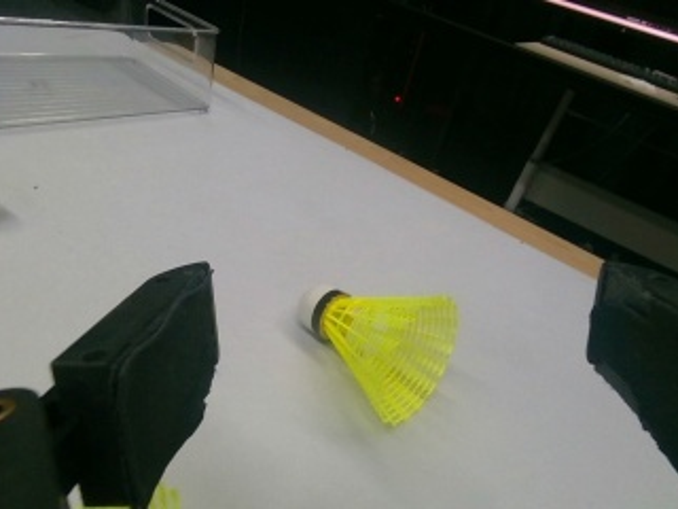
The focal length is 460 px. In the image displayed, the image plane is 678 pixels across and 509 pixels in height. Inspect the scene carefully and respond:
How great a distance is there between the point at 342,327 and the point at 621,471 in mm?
161

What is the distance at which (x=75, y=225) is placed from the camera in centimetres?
27.8

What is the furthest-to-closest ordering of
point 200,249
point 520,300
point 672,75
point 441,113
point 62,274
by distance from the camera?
1. point 441,113
2. point 672,75
3. point 520,300
4. point 200,249
5. point 62,274

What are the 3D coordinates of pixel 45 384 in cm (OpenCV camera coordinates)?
(-11.9, 5.3, 19.2)

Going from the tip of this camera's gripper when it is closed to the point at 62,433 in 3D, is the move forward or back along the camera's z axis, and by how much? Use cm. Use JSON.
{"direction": "back", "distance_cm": 5.2}

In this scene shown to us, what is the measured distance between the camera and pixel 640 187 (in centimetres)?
145.4

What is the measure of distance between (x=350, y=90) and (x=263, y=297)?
1516mm

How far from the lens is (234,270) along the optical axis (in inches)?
11.02

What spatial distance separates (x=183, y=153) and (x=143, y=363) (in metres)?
0.347

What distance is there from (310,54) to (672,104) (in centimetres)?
107.0

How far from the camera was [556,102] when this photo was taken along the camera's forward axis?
1455 millimetres

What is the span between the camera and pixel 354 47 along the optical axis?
1568 millimetres

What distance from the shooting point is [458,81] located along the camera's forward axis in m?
1.584

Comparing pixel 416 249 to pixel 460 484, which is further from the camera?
pixel 416 249

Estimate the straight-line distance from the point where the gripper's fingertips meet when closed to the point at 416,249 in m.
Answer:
0.244

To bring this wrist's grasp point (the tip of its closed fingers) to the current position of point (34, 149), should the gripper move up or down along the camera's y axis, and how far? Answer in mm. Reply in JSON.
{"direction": "up", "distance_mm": 81}

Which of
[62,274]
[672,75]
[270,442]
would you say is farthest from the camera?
[672,75]

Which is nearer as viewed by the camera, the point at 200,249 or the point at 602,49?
the point at 200,249

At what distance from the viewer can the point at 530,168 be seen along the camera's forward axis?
157.5cm

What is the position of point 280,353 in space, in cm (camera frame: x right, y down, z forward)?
(-2.9, 5.0, 23.5)

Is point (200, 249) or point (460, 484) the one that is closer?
point (460, 484)

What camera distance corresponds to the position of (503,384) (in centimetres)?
25.6

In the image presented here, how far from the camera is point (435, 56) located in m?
1.776

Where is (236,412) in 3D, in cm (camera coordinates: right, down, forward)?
(-4.4, 6.8, 20.2)

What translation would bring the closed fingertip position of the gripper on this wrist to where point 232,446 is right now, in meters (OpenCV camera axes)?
(-0.058, 0.071, 0.077)

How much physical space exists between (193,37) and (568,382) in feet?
1.318

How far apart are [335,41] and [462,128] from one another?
52.8cm
